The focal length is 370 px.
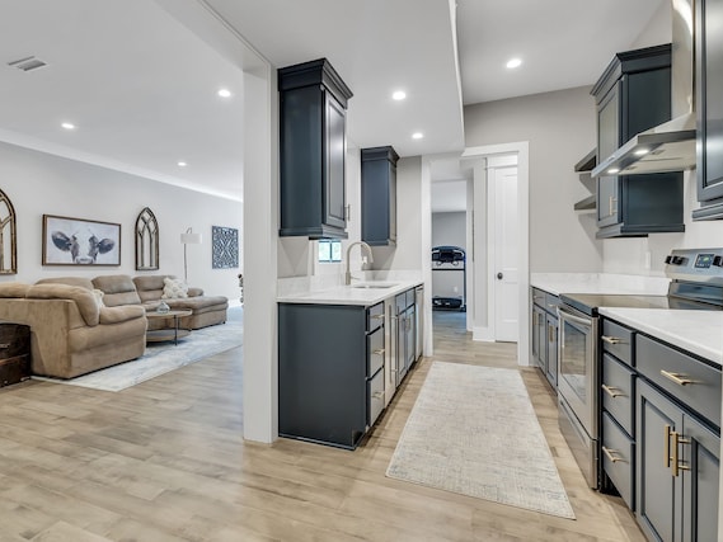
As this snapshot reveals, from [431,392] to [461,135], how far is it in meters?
2.61

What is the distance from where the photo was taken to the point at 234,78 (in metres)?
3.28

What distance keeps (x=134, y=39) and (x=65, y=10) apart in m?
0.42

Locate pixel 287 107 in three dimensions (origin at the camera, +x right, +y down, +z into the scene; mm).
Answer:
(-483, -1064, 2348)

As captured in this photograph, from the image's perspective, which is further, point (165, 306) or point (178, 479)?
point (165, 306)

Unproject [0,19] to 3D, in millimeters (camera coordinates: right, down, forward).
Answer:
(-2435, -1696, 2344)

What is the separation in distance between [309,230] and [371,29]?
118 cm

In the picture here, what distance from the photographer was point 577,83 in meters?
3.94

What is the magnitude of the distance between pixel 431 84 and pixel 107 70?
2743mm

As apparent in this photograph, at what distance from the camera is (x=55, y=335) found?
3.34 metres

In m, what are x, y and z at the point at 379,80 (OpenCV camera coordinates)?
(0.12, -1.37, 2.62)

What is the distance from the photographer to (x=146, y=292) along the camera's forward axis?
6373 millimetres

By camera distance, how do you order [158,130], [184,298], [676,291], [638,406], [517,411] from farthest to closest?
[184,298], [158,130], [517,411], [676,291], [638,406]

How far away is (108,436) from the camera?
2.28 m

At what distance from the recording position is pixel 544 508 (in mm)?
1688

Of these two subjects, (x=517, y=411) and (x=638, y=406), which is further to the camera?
(x=517, y=411)

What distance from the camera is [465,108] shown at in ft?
14.5

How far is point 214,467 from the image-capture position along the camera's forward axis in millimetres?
1954

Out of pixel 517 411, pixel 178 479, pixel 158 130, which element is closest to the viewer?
pixel 178 479

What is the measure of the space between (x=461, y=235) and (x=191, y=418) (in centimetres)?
882

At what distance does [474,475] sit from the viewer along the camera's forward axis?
1.94 metres

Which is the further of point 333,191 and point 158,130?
point 158,130

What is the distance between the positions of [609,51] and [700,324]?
317 centimetres
